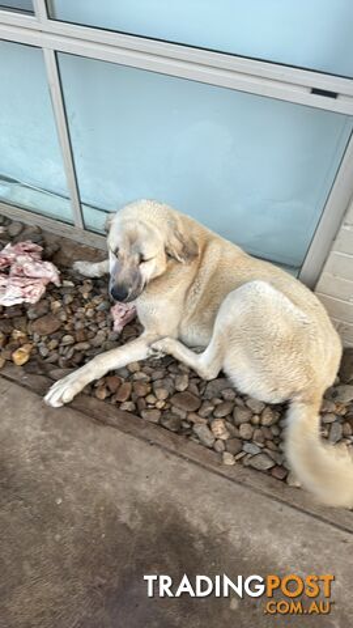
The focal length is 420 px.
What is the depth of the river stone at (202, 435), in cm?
222.1
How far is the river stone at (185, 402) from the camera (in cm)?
232.8
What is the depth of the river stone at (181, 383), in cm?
237.9
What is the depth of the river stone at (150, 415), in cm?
227.7
